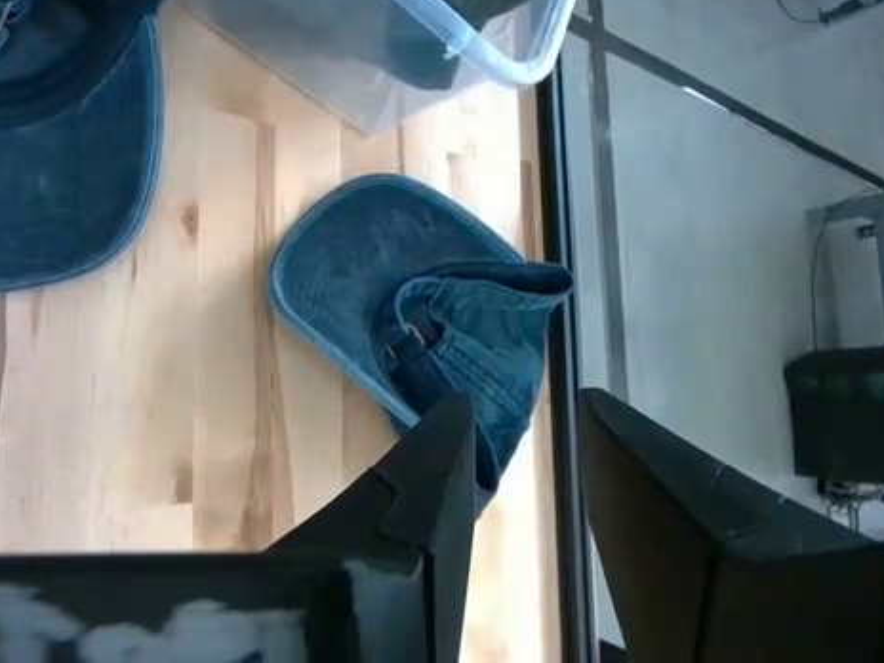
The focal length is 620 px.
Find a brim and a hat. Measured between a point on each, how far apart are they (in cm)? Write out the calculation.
Brim: pixel (10, 206), depth ≈ 28.4 cm
Hat: pixel (408, 292), depth ≈ 40.1 cm
Gap in the image plane ≈ 17.5 cm
Depth gap = 40.1 − 28.4 = 11.7 cm
Straight-line distance = √(gap in the image plane² + depth gap²) = √(17.5² + 11.7²) = 21.1 cm
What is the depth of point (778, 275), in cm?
252.7
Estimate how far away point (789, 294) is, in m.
2.58
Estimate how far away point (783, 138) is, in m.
2.71
